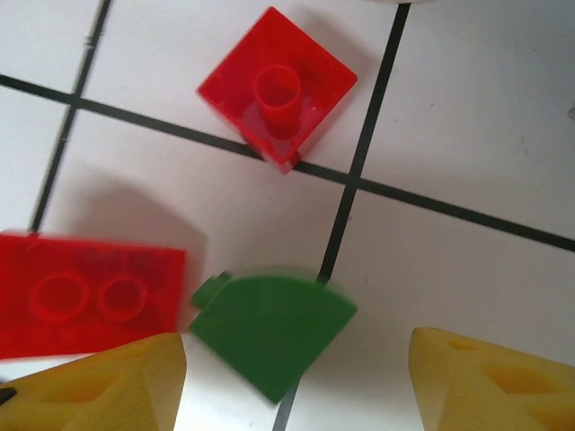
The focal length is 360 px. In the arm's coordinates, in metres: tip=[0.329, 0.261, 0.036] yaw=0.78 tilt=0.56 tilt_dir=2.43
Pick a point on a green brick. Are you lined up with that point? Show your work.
Green brick: pixel (269, 331)
Where the gripper would land: (295, 350)
Error right in the image ≈ -0.006 m
Error up in the image ≈ 0.006 m
Image right, in the arm's axes = (cos(yaw), sin(yaw)) = (cos(0.78), sin(0.78)) = (0.711, 0.703)
Image up, in the arm's axes = (-sin(yaw), cos(yaw)) = (-0.703, 0.711)
Move = error right × image right + error up × image up = -0.006 × (0.711, 0.703) + 0.006 × (-0.703, 0.711) = (-0.008, 0.000) m
New position = tip + move = (0.329, 0.261) + (-0.008, 0.000) = (0.321, 0.261) m
Distance to move = √((-0.008)² + 0.000²) = 0.008 m
Lined up (within 0.02 m)? 0.008 < 0.02, so yes
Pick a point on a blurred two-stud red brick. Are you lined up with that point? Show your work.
Blurred two-stud red brick: pixel (90, 291)
Where the gripper would land: (295, 350)
Error right in the image ≈ -0.057 m
Error up in the image ≈ 0.015 m
Image right, in the arm's axes = (cos(yaw), sin(yaw)) = (cos(0.78), sin(0.78)) = (0.711, 0.703)
Image up, in the arm's axes = (-sin(yaw), cos(yaw)) = (-0.703, 0.711)
Move = error right × image right + error up × image up = -0.057 × (0.711, 0.703) + 0.015 × (-0.703, 0.711) = (-0.051, -0.029) m
New position = tip + move = (0.329, 0.261) + (-0.051, -0.029) = (0.278, 0.232) m
Distance to move = √((-0.051)² + (-0.029)²) = 0.059 m
Lined up (within 0.02 m)? 0.059 ≥ 0.02, so no
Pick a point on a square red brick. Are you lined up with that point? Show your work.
Square red brick: pixel (277, 84)
Where the gripper would land: (295, 350)
Error right in the image ≈ -0.004 m
Error up in the image ≈ 0.071 m
Image right, in the arm's axes = (cos(yaw), sin(yaw)) = (cos(0.78), sin(0.78)) = (0.711, 0.703)
Image up, in the arm's axes = (-sin(yaw), cos(yaw)) = (-0.703, 0.711)
Move = error right × image right + error up × image up = -0.004 × (0.711, 0.703) + 0.071 × (-0.703, 0.711) = (-0.053, 0.048) m
New position = tip + move = (0.329, 0.261) + (-0.053, 0.048) = (0.276, 0.309) m
Distance to move = √((-0.053)² + 0.048²) = 0.072 m
Lined up (within 0.02 m)? 0.072 ≥ 0.02, so no
